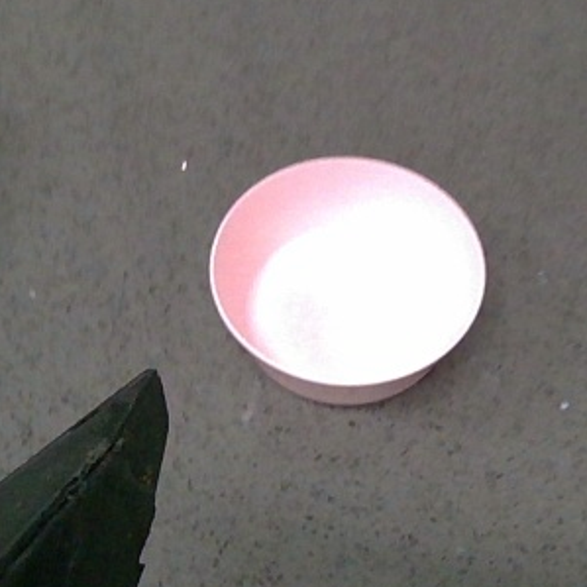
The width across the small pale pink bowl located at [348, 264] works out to 11.4 centimetres.
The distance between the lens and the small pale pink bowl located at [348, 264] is 39.3 centimetres.
